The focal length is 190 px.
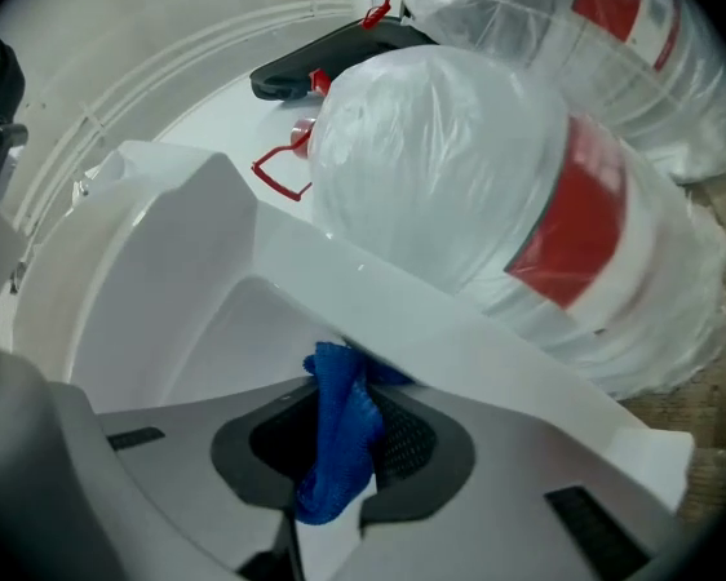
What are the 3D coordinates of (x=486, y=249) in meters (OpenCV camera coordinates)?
(0.074, -0.024, 0.105)

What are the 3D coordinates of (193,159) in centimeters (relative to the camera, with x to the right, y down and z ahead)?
(-8.1, -6.2, 6.2)

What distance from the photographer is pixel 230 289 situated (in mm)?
88

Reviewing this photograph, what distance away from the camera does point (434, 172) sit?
0.099m

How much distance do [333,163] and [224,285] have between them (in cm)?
11.3

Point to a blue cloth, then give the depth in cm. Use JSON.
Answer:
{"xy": [337, 438], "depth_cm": 8.3}

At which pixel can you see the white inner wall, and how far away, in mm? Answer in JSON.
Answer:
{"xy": [182, 301], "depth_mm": 75}

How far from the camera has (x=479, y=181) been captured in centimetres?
9.0

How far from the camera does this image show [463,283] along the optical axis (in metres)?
0.124

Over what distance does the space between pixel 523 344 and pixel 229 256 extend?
0.477 ft

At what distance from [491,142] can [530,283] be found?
8.4cm

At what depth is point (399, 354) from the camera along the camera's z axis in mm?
90

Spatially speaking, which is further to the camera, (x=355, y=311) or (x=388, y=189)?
(x=388, y=189)

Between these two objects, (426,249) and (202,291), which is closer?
(202,291)

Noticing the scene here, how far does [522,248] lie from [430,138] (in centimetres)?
8.3

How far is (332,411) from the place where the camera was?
8.6 centimetres

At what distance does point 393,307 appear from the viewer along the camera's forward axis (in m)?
0.080

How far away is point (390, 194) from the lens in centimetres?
11.6
